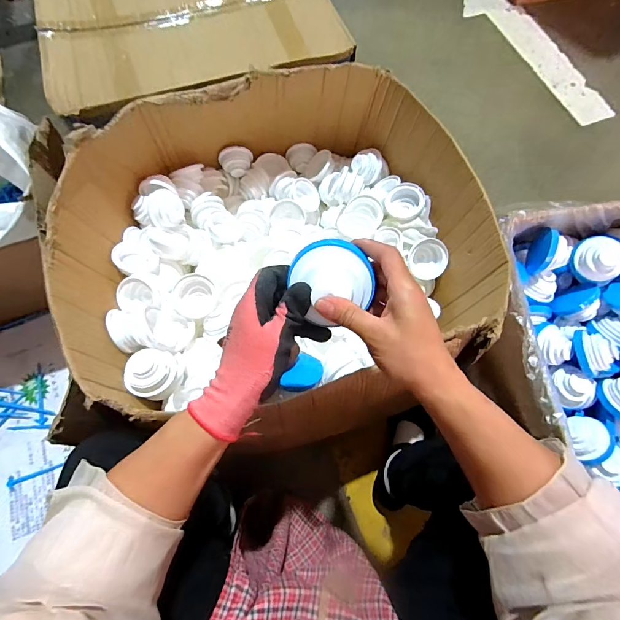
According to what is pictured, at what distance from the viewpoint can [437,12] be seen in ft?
4.18

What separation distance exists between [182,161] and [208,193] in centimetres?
8.4

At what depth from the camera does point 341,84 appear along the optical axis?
65.3 cm

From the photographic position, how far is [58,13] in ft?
2.38

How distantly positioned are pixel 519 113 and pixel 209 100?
1.03 m

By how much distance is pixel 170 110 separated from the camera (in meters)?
0.62

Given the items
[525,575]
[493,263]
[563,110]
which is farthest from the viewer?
[563,110]

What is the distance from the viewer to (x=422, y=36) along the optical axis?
125.7cm

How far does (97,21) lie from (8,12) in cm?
91.1

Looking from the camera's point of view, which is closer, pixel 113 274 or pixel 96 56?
pixel 113 274

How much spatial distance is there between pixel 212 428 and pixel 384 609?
0.30 metres

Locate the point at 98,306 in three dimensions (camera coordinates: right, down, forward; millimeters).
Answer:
(-324, -6, 545)

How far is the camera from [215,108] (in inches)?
25.73

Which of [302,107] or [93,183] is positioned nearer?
[93,183]

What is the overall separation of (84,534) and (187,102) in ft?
2.08

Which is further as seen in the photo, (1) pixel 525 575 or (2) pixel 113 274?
(2) pixel 113 274

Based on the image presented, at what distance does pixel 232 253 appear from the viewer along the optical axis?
721mm

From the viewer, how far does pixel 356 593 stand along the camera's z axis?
41.7cm

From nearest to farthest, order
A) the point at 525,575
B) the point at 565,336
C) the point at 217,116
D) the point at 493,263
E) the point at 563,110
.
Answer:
1. the point at 525,575
2. the point at 493,263
3. the point at 565,336
4. the point at 217,116
5. the point at 563,110

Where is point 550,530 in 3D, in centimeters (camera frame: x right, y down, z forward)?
(17.3, 15.8, 25.5)

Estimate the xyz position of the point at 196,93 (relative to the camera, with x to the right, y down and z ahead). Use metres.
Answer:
(-0.194, -0.371, 0.608)

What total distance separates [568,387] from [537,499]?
0.44m

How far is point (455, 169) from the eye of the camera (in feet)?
1.94
